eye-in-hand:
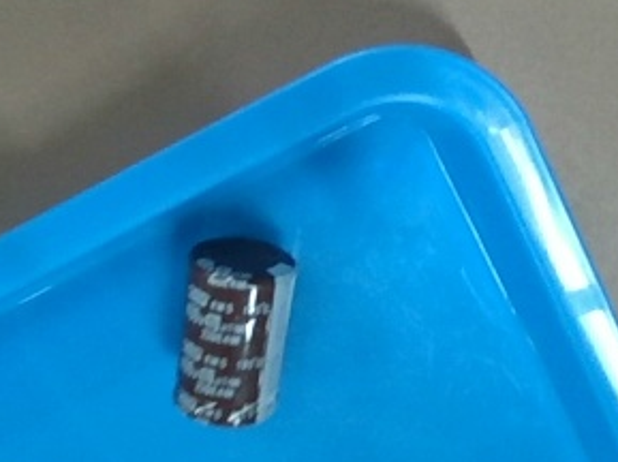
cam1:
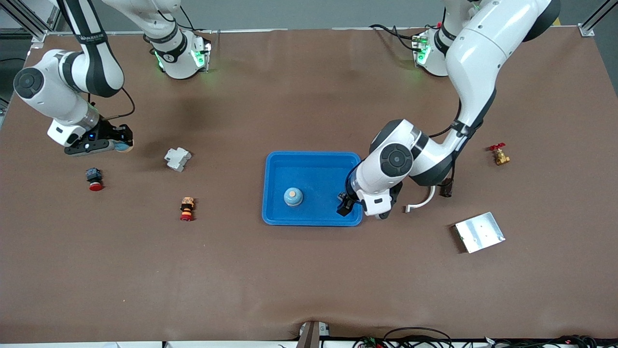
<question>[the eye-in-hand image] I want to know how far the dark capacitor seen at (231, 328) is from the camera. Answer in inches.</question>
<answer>8.6</answer>
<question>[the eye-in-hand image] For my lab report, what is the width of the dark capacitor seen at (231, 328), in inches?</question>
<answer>1.1</answer>
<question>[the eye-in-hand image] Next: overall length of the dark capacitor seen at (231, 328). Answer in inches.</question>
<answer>2.1</answer>
